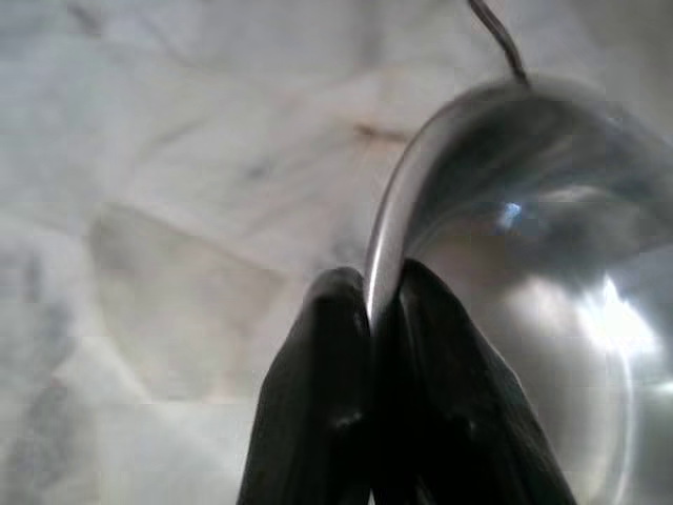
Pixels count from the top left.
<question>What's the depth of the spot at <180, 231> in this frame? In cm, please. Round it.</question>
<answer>80 cm</answer>
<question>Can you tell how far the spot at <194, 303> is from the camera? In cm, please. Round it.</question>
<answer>75 cm</answer>
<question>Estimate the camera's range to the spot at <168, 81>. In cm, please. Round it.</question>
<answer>87 cm</answer>
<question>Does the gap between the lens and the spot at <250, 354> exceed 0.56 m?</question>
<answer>Yes</answer>
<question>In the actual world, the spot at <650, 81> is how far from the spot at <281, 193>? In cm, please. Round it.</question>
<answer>81 cm</answer>
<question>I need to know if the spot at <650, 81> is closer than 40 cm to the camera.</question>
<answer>No</answer>
